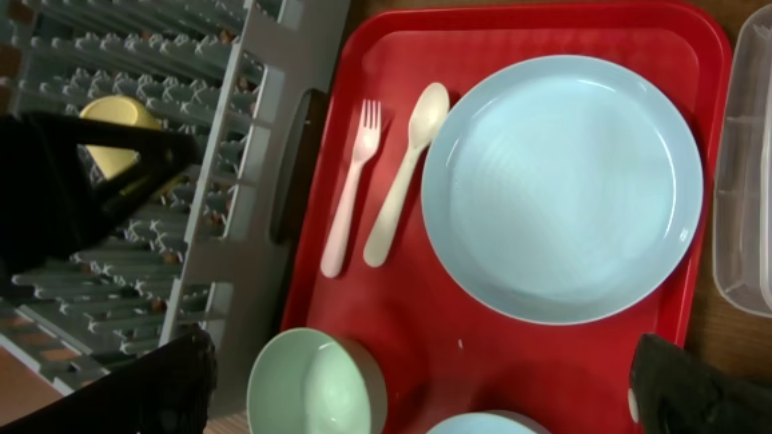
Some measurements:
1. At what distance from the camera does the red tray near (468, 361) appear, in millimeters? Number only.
319
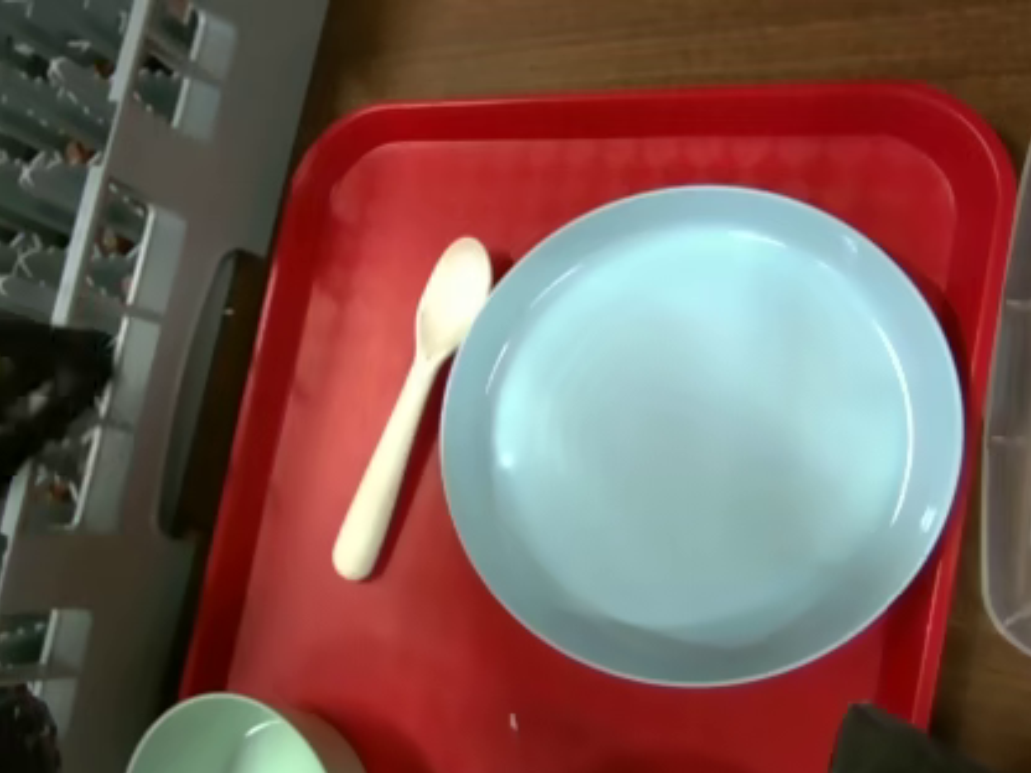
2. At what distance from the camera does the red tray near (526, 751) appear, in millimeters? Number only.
321
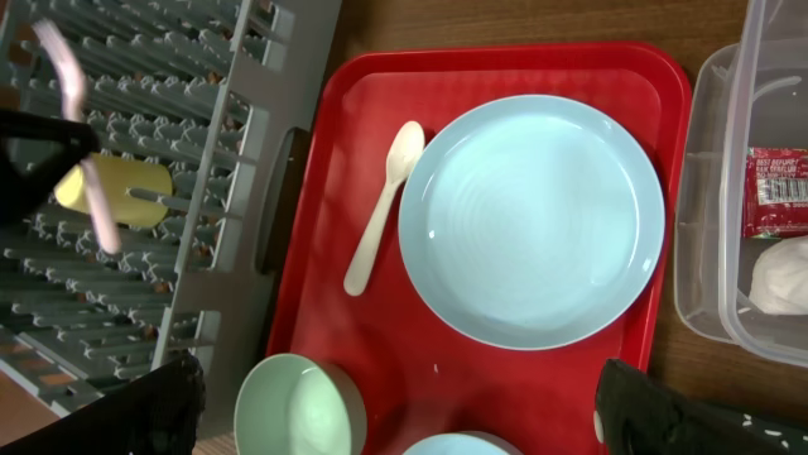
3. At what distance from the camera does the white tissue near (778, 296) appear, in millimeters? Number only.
220
